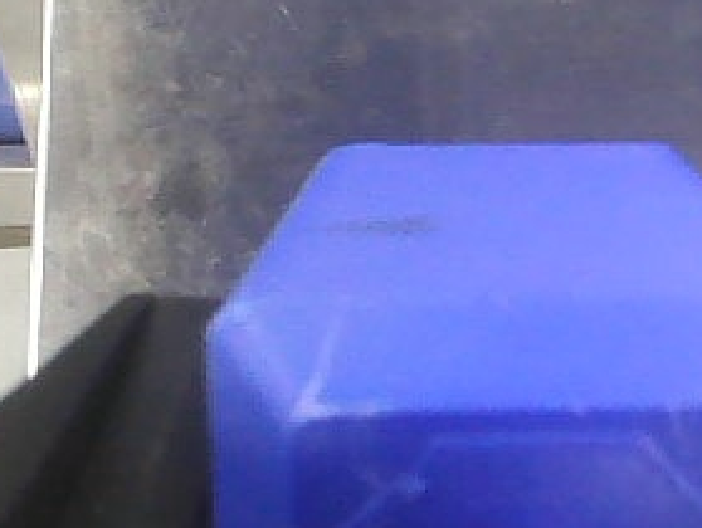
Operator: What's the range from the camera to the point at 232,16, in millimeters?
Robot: 377 mm
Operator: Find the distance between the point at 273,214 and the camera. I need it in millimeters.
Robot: 343 mm
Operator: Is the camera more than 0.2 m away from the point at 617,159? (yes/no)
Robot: No
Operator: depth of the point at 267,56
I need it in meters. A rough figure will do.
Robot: 0.37 m
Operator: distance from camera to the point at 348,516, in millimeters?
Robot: 78 mm
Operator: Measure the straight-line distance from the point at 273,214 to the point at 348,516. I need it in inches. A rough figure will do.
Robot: 11 in
